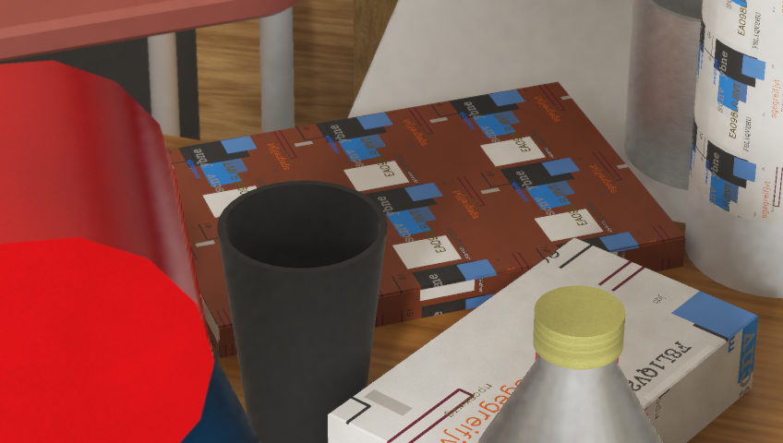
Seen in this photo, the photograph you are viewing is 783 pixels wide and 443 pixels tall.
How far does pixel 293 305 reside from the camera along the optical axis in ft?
3.553

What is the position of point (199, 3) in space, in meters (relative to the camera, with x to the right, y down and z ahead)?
(-0.157, -0.179, 2.184)

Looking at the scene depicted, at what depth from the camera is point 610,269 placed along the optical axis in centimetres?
118.6

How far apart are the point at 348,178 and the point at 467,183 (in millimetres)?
58

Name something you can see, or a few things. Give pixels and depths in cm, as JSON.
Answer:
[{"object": "book", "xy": [440, 197], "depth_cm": 128.1}]

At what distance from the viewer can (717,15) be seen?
3.894 ft

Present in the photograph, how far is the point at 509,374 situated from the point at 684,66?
0.236 m

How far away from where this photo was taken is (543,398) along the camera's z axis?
0.881m

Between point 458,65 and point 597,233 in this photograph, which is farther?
point 458,65

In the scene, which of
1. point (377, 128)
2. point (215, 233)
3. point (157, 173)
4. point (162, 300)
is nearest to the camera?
point (162, 300)

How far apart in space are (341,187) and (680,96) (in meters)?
0.239

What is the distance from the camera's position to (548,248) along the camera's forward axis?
1243mm

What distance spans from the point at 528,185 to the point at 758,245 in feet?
0.407

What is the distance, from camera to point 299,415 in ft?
3.676

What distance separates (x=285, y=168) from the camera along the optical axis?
51.29 inches

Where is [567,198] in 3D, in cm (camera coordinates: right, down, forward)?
(8.5, -1.1, 128.0)

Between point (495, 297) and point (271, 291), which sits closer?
point (271, 291)

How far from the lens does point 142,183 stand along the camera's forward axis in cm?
57.5
